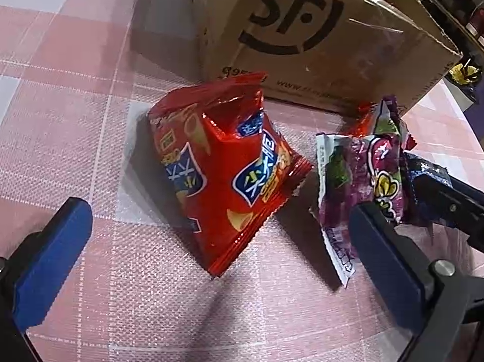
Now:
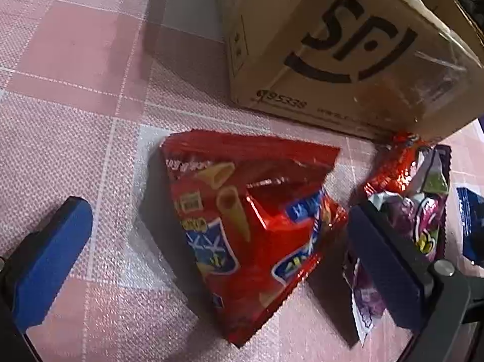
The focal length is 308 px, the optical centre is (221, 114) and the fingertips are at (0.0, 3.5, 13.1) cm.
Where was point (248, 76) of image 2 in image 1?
[214, 56]
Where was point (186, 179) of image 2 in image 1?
[164, 127]
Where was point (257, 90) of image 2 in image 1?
[222, 67]
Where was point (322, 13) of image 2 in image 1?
out of view
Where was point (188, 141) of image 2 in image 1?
[166, 102]
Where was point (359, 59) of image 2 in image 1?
[300, 31]
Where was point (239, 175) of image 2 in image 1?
[199, 107]
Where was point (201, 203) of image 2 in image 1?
[174, 136]
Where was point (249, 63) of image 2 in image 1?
[213, 46]
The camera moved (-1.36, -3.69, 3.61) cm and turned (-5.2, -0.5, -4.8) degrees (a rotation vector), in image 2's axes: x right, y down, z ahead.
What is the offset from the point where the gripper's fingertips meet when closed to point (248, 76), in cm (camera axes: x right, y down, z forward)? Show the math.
Same point in image 1: (214, 56)
Lens distortion: small
Without the rotation = (214, 56) rotated by (5.2, 0.5, 4.8) degrees = (223, 26)
Parallax in y = 26 - 76 = -50 px
Pixels from centre = 26 - 114 = -88 px
Depth = (focal length · move down - pixels from centre · move ahead) / parallax = (308 · (-3.69) - (-88) · 3.61) / (-50) = (-1136.52 - (-317.68)) / (-50) = -818.84 / (-50) = 16.4 cm
Right of the camera = (x - centre x) · depth / focal length = (248 - 221) · 16.4 / 308 = 1.4 cm
Down from the camera = (y - centre y) · depth / focal length = (76 - 114) · 16.4 / 308 = -2.0 cm
Offset = (right, down, depth) - fingertips = (1.4, -2.0, 16.4) - (0.0, 3.5, 13.1) = (1.4, -5.5, 3.3) cm
Would closing now pinch that exact spot? no
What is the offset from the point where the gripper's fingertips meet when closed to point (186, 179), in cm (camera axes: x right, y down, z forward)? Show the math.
Same point in image 1: (164, 127)
Lens distortion: small
Without the rotation = (164, 127) rotated by (5.2, 0.5, 4.8) degrees = (167, 94)
Parallax in y = 94 - 179 = -85 px
Pixels from centre = 94 - 114 = -20 px
Depth = (focal length · move down - pixels from centre · move ahead) / parallax = (308 · (-3.69) - (-20) · 3.61) / (-85) = (-1136.52 - (-72.2)) / (-85) = -1064.32 / (-85) = 12.5 cm
Right of the camera ≈ -1.5 cm
Down from the camera ≈ 2.8 cm
Offset = (right, down, depth) - fingertips = (-1.5, 2.8, 12.5) - (0.0, 3.5, 13.1) = (-1.5, -0.7, -0.6) cm
Would closing now pinch that exact spot? yes
